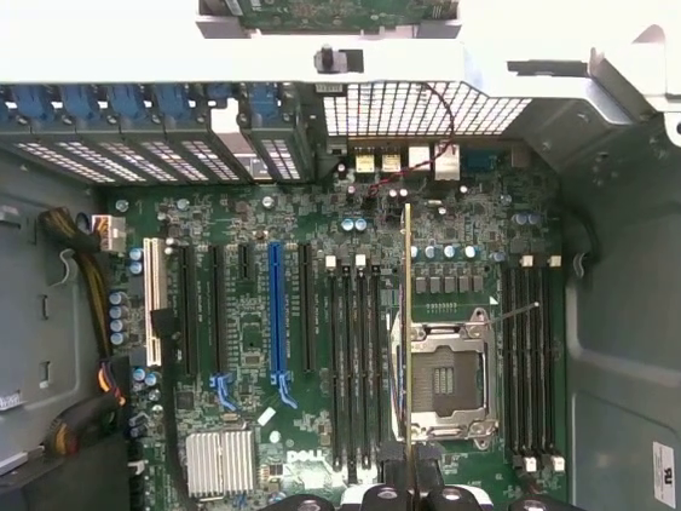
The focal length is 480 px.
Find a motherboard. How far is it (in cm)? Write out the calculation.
Position in the image: (281, 281)
Endpoints: (133, 372), (562, 325)
Size in the image = √((562 - 133)² + (372 - 325)²) = 432 px
True size ≈ 30.5 cm
Depth = focal length · true size / size in the image = 480 · 30.5 / 432 = 33.9 cm
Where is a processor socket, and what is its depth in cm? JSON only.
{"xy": [452, 354], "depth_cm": 34.2}
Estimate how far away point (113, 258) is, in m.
0.33
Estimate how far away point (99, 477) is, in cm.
27.5
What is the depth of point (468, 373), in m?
0.34
